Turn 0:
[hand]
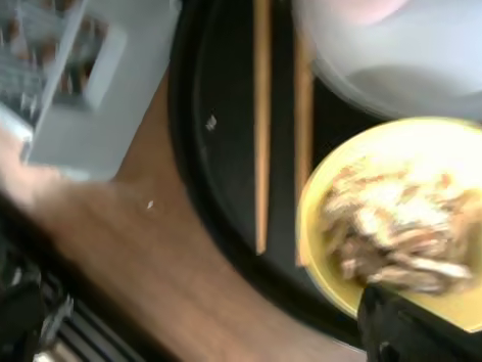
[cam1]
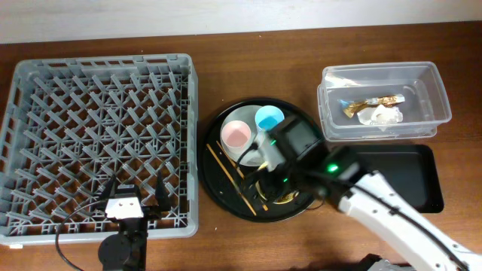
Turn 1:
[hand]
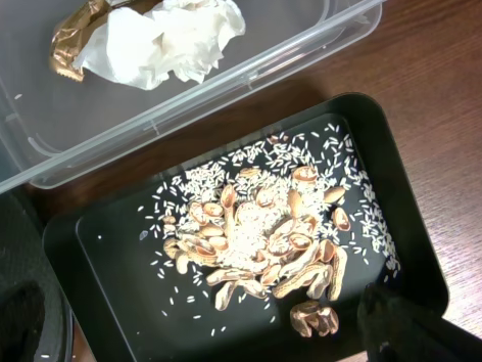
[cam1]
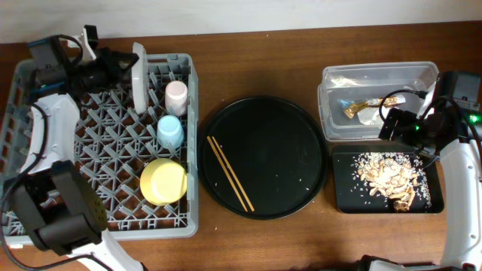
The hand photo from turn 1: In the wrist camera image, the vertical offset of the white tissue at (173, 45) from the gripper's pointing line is 2.3 in up.
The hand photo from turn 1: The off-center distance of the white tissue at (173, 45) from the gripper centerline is 0.7 in left.
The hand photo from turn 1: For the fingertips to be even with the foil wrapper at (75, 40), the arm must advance 7.5 in.
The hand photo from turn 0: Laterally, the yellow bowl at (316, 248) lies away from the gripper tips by 2.7 in right.
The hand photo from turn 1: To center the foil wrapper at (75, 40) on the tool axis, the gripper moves 3.7 in left and 2.4 in up.
